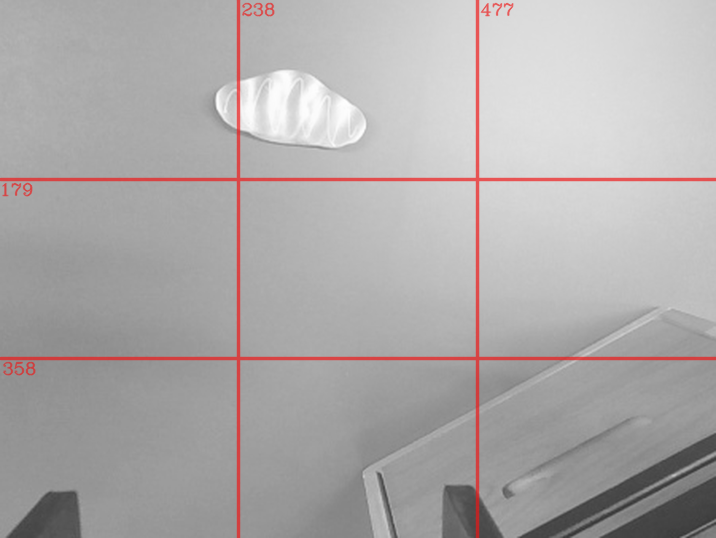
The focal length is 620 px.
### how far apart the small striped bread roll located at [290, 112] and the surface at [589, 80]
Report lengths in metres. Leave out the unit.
0.275

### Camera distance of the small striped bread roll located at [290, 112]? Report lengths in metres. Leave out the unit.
0.528

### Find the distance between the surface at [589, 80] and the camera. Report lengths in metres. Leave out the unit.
0.580

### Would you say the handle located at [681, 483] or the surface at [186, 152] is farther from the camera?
surface at [186, 152]

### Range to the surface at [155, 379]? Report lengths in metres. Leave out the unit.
0.583

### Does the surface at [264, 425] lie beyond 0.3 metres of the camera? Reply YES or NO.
YES.

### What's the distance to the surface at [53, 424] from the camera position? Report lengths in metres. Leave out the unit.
0.581

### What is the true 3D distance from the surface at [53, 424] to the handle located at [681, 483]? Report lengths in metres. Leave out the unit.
0.531

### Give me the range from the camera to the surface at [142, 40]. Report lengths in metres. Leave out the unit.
0.538

